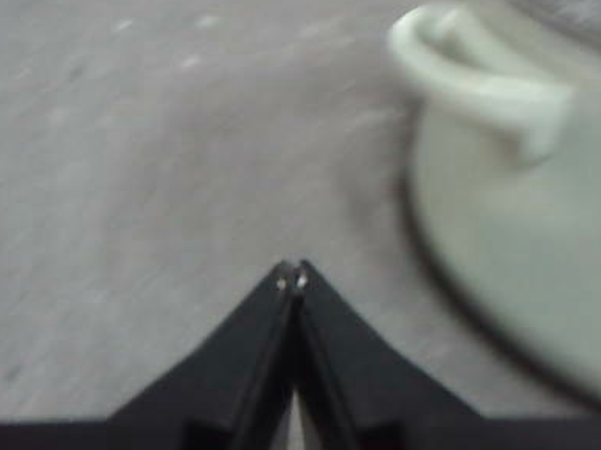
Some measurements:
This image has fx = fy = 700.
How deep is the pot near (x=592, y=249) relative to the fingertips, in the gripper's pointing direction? 3.3in from the fingertips.
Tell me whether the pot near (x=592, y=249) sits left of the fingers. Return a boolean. False
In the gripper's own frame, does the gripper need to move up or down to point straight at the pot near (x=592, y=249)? Move down.
